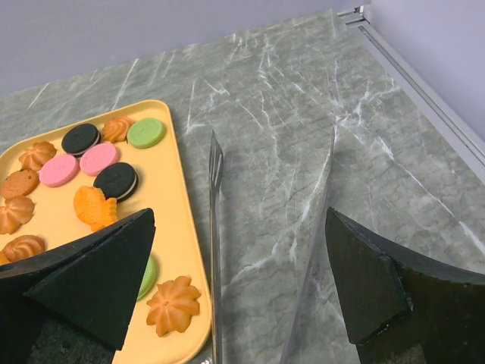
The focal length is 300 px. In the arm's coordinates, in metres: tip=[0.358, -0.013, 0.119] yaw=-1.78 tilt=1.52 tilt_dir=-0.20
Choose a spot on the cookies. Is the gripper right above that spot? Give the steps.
Cookies: pixel (99, 158)
Where the gripper would land: (266, 287)
Offset right in the picture: about -0.187 m
Offset up in the picture: about 0.148 m
Picture right, in the arm's axes = (cos(yaw), sin(yaw)) = (cos(-1.78), sin(-1.78)) = (-0.208, -0.978)
Picture up, in the arm's axes = (-sin(yaw), cos(yaw)) = (0.978, -0.208)
Move = offset right * picture right + offset up * picture up = -0.187 * (-0.208, -0.978) + 0.148 * (0.978, -0.208) = (0.184, 0.152) m
Goal = tip + move = (0.358, -0.013) + (0.184, 0.152) = (0.542, 0.139) m
Length of the move = sqrt(0.184^2 + 0.152^2) = 0.239 m
Lined up (within 0.02 m)? 0.239 >= 0.02, so no
